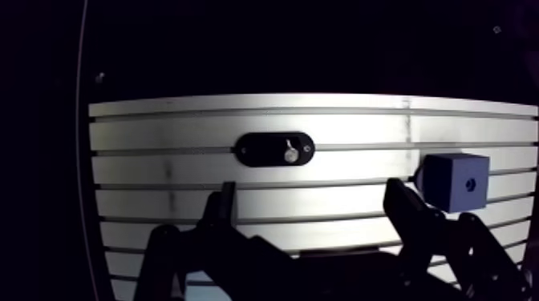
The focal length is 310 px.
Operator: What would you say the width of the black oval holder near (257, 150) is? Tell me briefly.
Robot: The width of the black oval holder near (257, 150) is 44 millimetres.
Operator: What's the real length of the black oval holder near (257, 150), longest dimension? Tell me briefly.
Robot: The actual length of the black oval holder near (257, 150) is close to 109 millimetres.
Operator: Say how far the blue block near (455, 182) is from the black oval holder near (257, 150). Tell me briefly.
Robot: From the blue block near (455, 182) to the black oval holder near (257, 150) it is 275 millimetres.
